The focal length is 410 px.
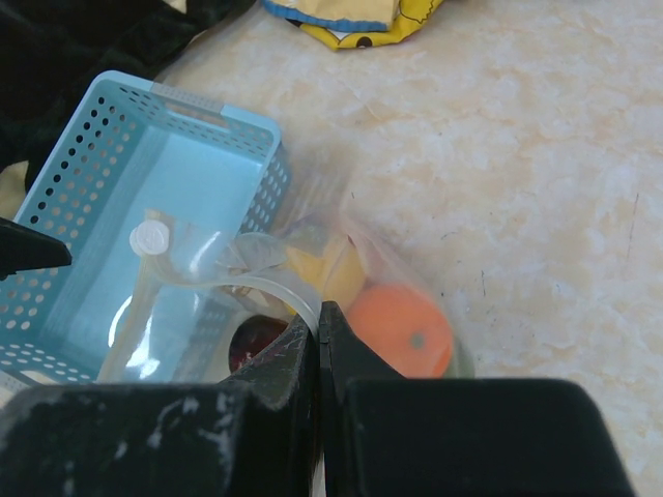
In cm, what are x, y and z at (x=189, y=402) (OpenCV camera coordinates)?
(-1.2, 1.2, 3.3)

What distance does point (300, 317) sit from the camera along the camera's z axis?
0.123 m

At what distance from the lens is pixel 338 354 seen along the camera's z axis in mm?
92

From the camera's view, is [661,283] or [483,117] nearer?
[661,283]

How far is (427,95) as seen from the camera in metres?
0.431

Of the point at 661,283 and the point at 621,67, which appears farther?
the point at 621,67

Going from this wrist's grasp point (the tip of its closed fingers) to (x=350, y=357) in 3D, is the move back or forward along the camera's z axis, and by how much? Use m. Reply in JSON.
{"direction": "back", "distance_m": 0.059}

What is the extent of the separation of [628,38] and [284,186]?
385 mm

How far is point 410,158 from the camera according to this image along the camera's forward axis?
0.417m

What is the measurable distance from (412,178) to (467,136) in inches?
2.84

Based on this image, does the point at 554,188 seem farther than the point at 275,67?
No

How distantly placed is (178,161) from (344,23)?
0.777ft

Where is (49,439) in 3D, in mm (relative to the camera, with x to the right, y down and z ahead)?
(-22, 14, 31)

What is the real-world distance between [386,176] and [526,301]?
0.179 m

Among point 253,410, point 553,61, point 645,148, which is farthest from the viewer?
point 553,61

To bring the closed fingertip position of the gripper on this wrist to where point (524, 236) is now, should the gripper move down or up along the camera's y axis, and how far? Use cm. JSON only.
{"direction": "up", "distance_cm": 3.5}

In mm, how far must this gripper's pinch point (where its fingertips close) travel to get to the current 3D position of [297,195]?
290

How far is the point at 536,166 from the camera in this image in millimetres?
396

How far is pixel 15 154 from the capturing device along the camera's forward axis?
41.7cm

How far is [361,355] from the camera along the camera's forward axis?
9.2cm

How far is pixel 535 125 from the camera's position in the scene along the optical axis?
1.331 feet

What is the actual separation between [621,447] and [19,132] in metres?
0.632

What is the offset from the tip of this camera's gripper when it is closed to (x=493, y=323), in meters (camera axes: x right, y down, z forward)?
(0.151, 0.045, 0.219)

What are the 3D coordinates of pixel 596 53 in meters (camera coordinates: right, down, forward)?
(0.274, -0.205, 0.414)

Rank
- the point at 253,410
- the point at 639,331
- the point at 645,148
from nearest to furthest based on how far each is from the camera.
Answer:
the point at 253,410 → the point at 639,331 → the point at 645,148

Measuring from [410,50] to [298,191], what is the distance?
7.94 inches

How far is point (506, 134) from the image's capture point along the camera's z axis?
0.408 meters
